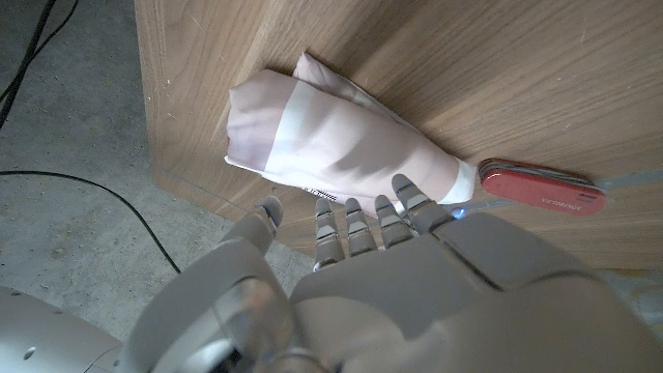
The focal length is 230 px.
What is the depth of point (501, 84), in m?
0.198
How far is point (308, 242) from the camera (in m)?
0.871
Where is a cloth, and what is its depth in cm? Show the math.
Position in the image: (316, 136)
Endpoints: (230, 93), (471, 192)
Apparent size = √((471 − 230)² + (192 − 93)²) = 261 px
Actual size ≈ 27.4 cm
Depth = focal length × actual size / apparent size = 230 × 27.4 / 261 = 24.1 cm
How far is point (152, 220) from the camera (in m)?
0.844
